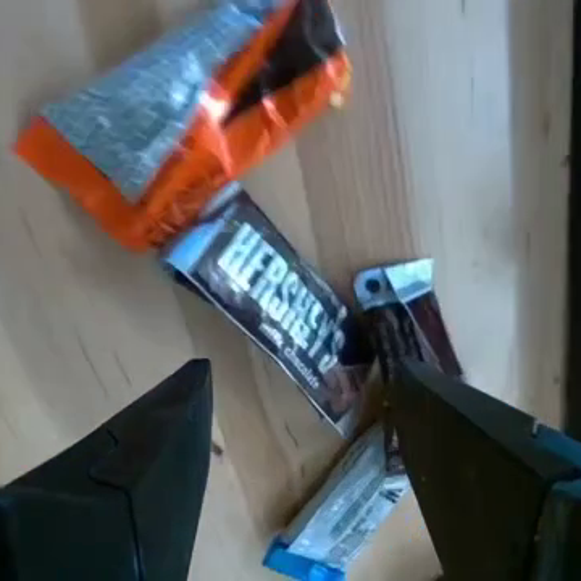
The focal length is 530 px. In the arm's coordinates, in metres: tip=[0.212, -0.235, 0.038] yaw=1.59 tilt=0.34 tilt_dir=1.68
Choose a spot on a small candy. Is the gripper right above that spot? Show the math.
Small candy: pixel (275, 307)
Going straight down, the gripper lands at: (258, 320)
Gap right in the picture ≈ 0.005 m
Gap up in the picture ≈ 0.003 m
Picture right, in the arm's axes = (cos(yaw), sin(yaw)) = (cos(1.59), sin(1.59)) = (-0.019, 1.000)
Picture up, in the arm's axes = (-sin(yaw), cos(yaw)) = (-1.000, -0.019)
Move = gap right × picture right + gap up × picture up = 0.005 × (-0.019, 1.000) + 0.003 × (-1.000, -0.019) = (-0.003, 0.005) m
New position = tip + move = (0.212, -0.235) + (-0.003, 0.005) = (0.209, -0.230) m
Distance to move = √((-0.003)² + 0.005²) = 0.006 m
Lined up (within 0.02 m)? 0.006 < 0.02, so yes
